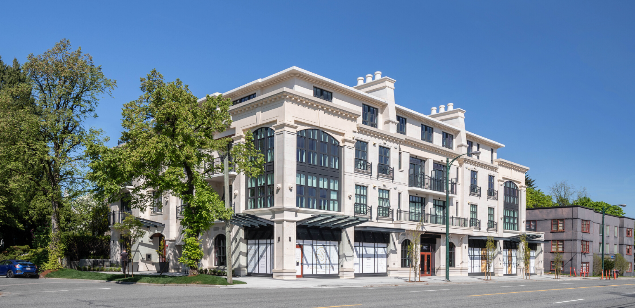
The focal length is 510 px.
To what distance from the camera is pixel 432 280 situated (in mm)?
36937

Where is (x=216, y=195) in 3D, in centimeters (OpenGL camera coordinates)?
(-545, -224, -2753)

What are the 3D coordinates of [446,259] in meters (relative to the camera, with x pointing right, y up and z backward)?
(9.21, -7.54, -36.47)

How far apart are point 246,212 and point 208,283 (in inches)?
371

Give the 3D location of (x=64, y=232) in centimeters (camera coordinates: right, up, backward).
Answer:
(-2432, -752, -4916)

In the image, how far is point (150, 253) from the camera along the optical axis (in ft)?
148

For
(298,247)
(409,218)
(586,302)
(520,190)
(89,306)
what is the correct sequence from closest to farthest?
(89,306)
(586,302)
(298,247)
(409,218)
(520,190)

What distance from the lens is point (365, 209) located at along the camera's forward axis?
1526 inches

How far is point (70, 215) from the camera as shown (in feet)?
160

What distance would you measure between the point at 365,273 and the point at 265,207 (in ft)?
32.8

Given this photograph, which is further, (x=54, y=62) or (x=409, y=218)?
(x=409, y=218)

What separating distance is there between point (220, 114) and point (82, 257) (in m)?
29.7

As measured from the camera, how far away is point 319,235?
3510 centimetres

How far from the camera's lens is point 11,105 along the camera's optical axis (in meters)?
42.9

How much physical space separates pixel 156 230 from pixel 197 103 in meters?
19.2

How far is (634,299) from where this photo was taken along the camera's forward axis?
20.6m

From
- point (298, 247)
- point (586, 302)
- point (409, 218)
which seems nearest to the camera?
point (586, 302)

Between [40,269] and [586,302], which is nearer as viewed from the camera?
[586,302]

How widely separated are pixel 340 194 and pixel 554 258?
40557mm

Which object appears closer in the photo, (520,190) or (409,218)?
(409,218)

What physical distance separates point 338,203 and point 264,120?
8005 millimetres

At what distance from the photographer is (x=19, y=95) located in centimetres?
4396

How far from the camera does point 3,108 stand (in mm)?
41012
